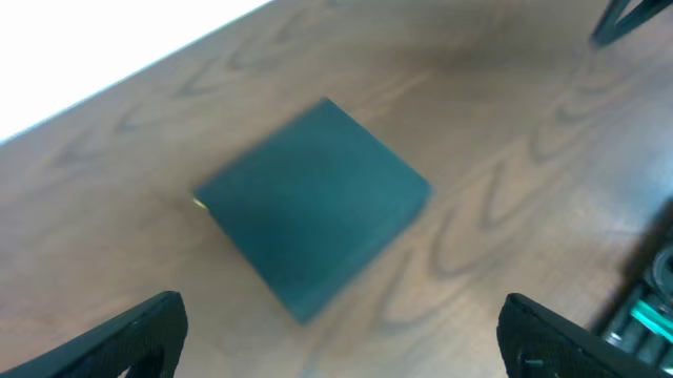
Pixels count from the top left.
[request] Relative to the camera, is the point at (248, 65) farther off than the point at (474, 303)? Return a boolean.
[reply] true
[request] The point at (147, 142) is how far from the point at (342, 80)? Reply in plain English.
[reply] Straight-line distance, the point at (342, 80) to the point at (147, 142): 32.2 centimetres.
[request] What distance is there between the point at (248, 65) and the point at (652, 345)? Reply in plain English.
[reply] Measured in 3D, the distance from the point at (248, 65) to the point at (652, 345) is 66.6 centimetres.
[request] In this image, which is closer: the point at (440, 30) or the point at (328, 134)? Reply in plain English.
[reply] Out of the point at (440, 30) and the point at (328, 134), closest to the camera is the point at (328, 134).
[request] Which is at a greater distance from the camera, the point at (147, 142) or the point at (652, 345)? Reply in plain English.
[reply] When the point at (147, 142) and the point at (652, 345) are compared by camera distance, the farther is the point at (147, 142).
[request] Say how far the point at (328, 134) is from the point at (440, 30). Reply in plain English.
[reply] Between the point at (328, 134) and the point at (440, 30), the distance is 37.7 centimetres.
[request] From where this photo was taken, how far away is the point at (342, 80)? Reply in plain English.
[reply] In this image, the depth of the point at (342, 80) is roughly 57.4 centimetres.
